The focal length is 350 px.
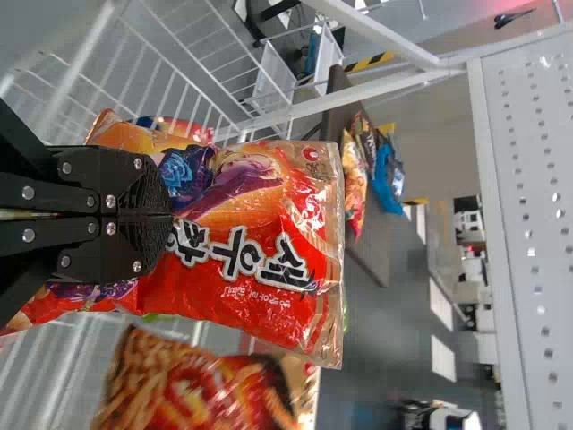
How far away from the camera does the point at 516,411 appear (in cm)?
25.1

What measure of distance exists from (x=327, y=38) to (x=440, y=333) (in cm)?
499.6

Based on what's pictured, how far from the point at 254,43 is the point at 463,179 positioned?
5.151ft

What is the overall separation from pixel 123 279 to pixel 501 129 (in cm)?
36.7

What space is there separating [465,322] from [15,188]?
8.03 m

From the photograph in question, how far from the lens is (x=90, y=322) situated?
0.58 m

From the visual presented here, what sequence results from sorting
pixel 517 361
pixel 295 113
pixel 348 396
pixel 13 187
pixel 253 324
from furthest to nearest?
pixel 348 396
pixel 295 113
pixel 517 361
pixel 253 324
pixel 13 187

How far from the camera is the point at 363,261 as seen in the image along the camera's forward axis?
1.44 metres

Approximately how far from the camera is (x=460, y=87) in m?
1.75

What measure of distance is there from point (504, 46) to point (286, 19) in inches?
103.45

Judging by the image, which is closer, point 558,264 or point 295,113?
point 558,264

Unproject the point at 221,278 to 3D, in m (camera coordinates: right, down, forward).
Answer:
(-0.036, 0.034, 0.186)

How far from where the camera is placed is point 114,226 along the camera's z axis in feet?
0.44

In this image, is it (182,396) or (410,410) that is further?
(410,410)

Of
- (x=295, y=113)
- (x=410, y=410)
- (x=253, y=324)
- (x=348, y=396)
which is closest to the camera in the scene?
(x=253, y=324)

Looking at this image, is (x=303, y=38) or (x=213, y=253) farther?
(x=303, y=38)

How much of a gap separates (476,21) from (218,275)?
2223mm

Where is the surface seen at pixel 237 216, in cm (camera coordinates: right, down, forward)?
(-2.9, 0.2, 19.5)

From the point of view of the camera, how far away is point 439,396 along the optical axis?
4.94m

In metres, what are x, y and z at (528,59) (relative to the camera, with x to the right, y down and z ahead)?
(0.252, -0.163, 0.370)

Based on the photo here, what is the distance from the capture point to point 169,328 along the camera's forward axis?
0.43m

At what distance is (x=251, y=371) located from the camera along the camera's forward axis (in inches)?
13.16

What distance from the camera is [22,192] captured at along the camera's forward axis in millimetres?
95
